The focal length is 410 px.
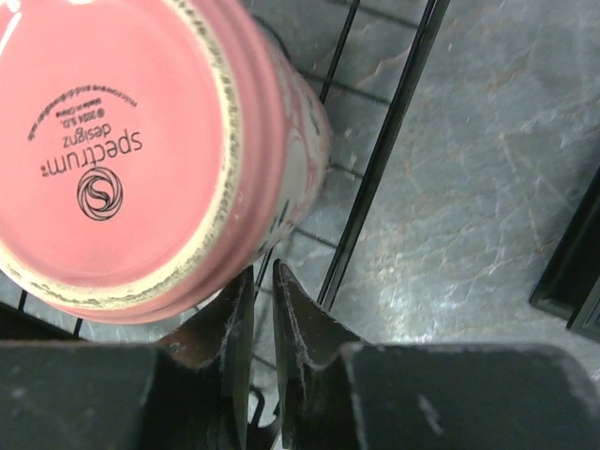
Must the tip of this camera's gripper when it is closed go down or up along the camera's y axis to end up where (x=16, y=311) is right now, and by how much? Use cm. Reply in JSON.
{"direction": "down", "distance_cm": 3.2}

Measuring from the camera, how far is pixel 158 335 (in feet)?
0.788

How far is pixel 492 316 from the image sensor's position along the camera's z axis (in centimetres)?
22.0

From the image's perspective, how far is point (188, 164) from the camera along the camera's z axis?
94 mm

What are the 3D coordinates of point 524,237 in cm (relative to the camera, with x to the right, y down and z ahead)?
(11.3, 0.6, 21.4)

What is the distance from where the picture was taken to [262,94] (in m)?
0.095

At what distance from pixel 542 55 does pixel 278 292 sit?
182 millimetres

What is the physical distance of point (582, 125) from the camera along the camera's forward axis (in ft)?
0.677

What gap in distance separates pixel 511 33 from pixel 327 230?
5.17 inches

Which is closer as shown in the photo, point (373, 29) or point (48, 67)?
point (48, 67)

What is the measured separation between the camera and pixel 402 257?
22.1cm

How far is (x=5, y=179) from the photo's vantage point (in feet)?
0.326

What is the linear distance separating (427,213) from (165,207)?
156mm

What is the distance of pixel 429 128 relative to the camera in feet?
0.699

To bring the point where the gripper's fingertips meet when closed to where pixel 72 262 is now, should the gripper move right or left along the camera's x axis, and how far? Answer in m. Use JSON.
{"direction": "left", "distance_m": 0.045}

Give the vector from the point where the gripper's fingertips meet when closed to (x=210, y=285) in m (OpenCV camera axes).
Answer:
(-0.009, -0.002, -0.045)

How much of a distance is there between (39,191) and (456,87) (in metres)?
0.192

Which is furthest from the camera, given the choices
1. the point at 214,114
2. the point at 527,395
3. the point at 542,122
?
the point at 542,122

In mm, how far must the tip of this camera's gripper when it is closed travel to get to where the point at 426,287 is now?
110

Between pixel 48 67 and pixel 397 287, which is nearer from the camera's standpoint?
pixel 48 67

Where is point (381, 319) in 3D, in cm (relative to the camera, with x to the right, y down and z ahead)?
(4.4, 5.2, 22.6)

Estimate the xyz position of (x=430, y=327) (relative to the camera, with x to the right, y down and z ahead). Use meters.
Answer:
(0.070, 0.055, 0.224)

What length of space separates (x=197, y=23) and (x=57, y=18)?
1.44 inches

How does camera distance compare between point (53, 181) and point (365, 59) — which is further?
point (365, 59)

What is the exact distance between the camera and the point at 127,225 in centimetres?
9.8

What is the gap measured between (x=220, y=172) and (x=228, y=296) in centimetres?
3.4

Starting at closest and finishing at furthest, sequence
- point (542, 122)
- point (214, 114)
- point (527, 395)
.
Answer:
1. point (527, 395)
2. point (214, 114)
3. point (542, 122)
